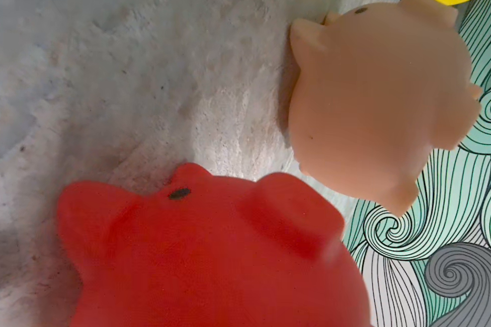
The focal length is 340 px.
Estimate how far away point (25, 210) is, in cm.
10.4
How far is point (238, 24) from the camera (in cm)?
16.2
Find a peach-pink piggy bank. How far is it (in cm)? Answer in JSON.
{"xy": [384, 94], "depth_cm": 18.6}
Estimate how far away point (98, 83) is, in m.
0.111
